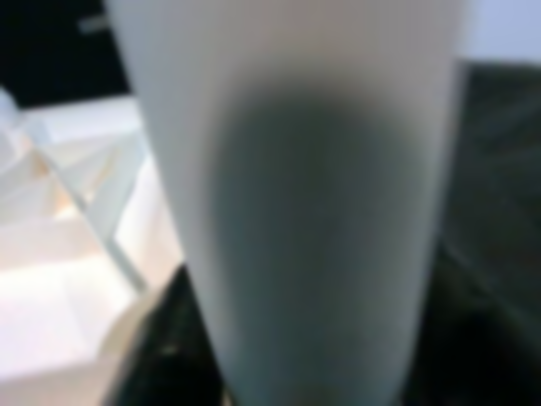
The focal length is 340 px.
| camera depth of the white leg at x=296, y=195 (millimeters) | 47 |
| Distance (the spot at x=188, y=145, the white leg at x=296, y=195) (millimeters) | 17 |
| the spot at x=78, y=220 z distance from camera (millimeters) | 247 |
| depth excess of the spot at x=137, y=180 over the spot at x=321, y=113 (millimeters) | 269 |
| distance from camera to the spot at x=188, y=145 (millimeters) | 49 |
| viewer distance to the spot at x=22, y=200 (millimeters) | 265 |
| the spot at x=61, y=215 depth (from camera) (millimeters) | 260 |
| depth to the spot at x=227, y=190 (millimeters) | 49 |
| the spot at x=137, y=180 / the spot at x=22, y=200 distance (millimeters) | 88 |
